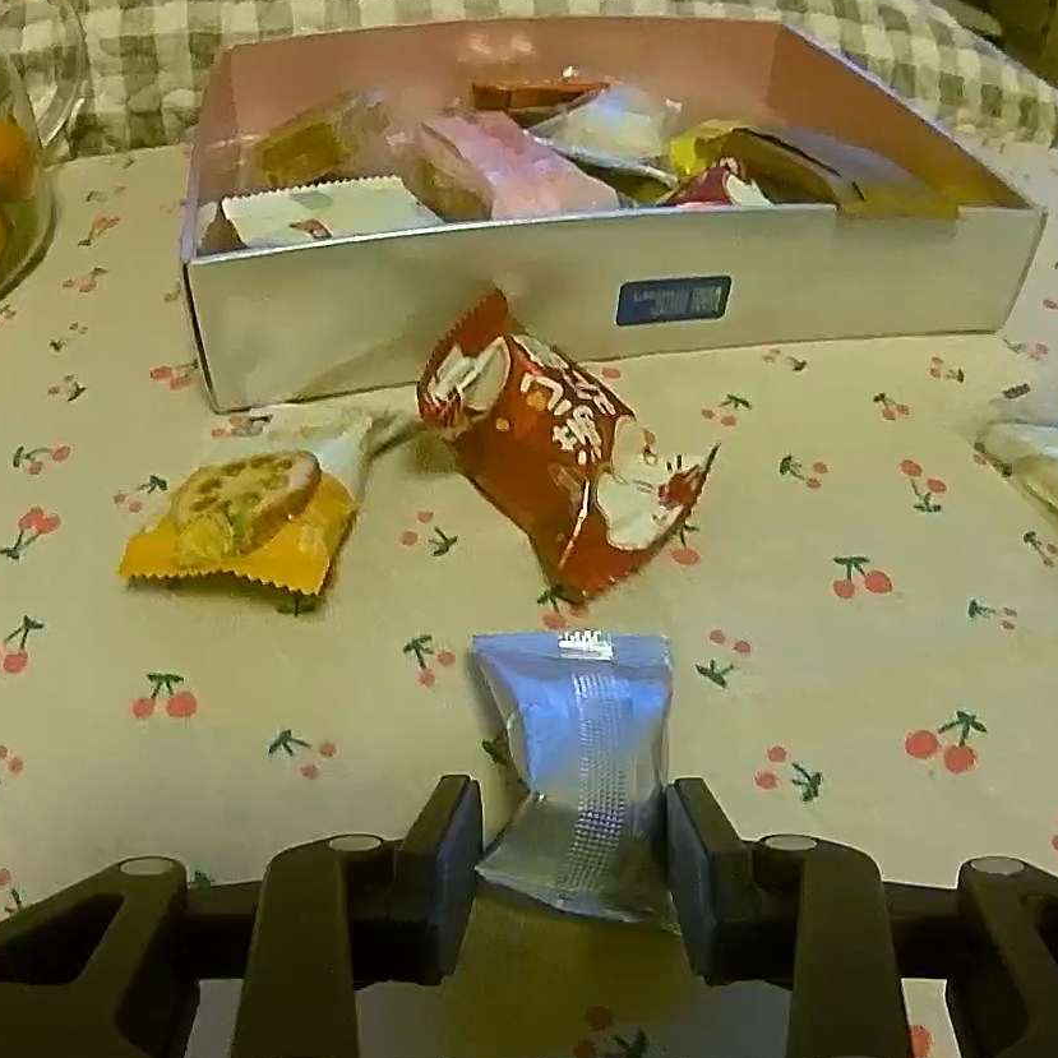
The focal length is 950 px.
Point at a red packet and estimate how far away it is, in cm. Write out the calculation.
Pixel: (560, 458)
Opposite edges: (423, 369), (667, 542)
Apparent span = sqrt((667 - 423)**2 + (542 - 369)**2) = 299 px
Physical span ~ 6.7 cm
Depth = focal length * physical span / apparent span = 950 * 6.7 / 299 = 21.3 cm
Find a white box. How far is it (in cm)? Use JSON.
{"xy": [885, 292], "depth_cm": 26.6}
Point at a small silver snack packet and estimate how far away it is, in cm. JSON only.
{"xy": [581, 739], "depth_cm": 15.8}
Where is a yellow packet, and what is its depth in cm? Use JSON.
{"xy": [246, 514], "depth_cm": 19.2}
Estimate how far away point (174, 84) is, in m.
0.34
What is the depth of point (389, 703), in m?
0.18
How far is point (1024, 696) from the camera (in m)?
0.19
